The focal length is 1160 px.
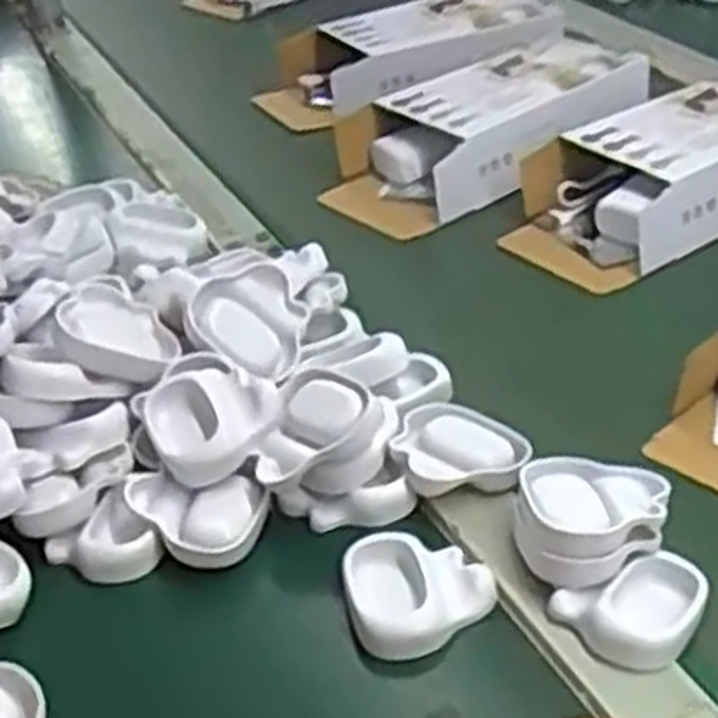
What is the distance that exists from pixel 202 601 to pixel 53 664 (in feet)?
0.231

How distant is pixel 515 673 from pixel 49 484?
0.234 metres

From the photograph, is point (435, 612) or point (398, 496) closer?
point (435, 612)

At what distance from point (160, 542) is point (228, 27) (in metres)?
0.785

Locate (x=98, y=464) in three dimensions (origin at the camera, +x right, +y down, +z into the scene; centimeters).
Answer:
(-12.4, 5.1, 55.3)

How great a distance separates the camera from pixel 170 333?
0.603m

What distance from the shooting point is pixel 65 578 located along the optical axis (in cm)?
51.8

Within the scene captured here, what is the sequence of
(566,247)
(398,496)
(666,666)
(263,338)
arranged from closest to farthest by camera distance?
1. (666,666)
2. (398,496)
3. (263,338)
4. (566,247)

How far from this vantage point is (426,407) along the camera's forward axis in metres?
0.575

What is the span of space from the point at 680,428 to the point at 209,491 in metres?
0.236

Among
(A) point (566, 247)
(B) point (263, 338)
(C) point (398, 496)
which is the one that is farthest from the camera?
(A) point (566, 247)

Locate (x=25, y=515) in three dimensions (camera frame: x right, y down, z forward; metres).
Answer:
(-0.149, 0.071, 0.516)

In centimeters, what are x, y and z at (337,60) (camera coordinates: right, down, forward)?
(-1.8, -24.2, 96.6)

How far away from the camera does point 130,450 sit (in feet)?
1.835

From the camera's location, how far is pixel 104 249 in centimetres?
69.7

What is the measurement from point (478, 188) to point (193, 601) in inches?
15.06

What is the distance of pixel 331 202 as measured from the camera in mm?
823

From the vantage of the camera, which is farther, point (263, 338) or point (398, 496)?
point (263, 338)

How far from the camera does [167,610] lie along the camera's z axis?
508 mm

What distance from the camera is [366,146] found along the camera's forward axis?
2.707 ft

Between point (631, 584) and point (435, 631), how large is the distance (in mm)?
85

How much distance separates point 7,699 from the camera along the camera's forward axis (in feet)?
1.460

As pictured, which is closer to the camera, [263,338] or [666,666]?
[666,666]
